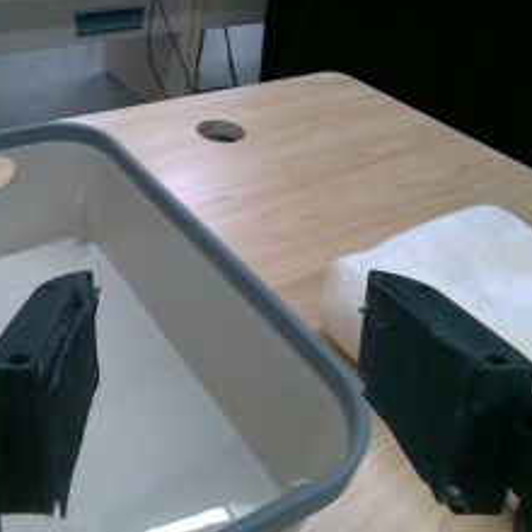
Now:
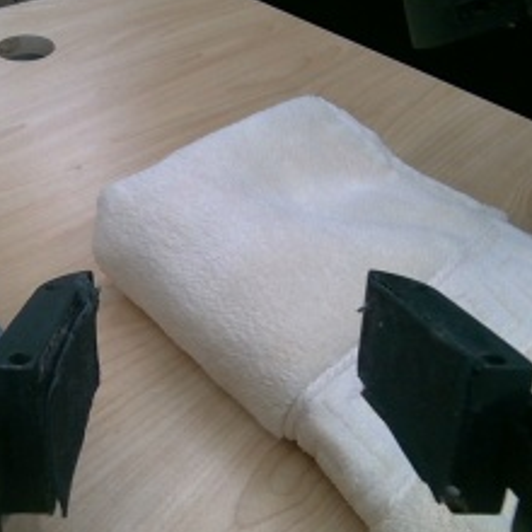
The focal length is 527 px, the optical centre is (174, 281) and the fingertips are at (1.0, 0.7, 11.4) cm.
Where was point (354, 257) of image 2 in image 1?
out of view
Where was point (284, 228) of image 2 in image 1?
[490, 311]
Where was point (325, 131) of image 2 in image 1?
[507, 237]
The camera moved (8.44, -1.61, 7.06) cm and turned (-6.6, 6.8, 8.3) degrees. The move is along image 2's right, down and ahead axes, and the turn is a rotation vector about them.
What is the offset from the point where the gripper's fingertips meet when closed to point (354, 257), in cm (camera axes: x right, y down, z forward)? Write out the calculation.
In image 1: out of view, so can't triangulate
Estimated depth: about 21.1 cm
Right of the camera = (x - centre x) * depth / focal length = (354 - 174) * 21.1 / 527 = 7.2 cm
Down from the camera = (y - centre y) * depth / focal length = (257 - 281) * 21.1 / 527 = -1.0 cm
From the fingertips = (right, down, depth) - fingertips = (7.2, -1.0, 21.1) - (1.0, 0.7, 11.4) = (6.2, -1.7, 9.7) cm
Is that point where the fingertips would close? no
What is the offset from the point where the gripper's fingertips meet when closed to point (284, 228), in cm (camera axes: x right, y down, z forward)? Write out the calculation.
In image 1: (490, 311)
Lens distortion: small
Corrected for the turn = (490, 311) rotated by (6.6, -6.8, -8.3) degrees = (408, 211)
Disparity in x = 408 - 284 = 124 px
Pixels from centre = 408 - 174 = 234 px
Depth = (focal length * move right - pixels from centre * move ahead) / disparity = (527 * 8.44 - 234 * 7.06) / 124 = (4447.88 - 1652.04) / 124 = 2795.84 / 124 = 22.5 cm
Right of the camera = (x - centre x) * depth / focal length = (284 - 174) * 22.5 / 527 = 4.7 cm
Down from the camera = (y - centre y) * depth / focal length = (228 - 281) * 22.5 / 527 = -2.3 cm
From the fingertips = (right, down, depth) - fingertips = (4.7, -2.3, 22.5) - (1.0, 0.7, 11.4) = (3.7, -3.0, 11.1) cm
Is that point where the fingertips would close? no
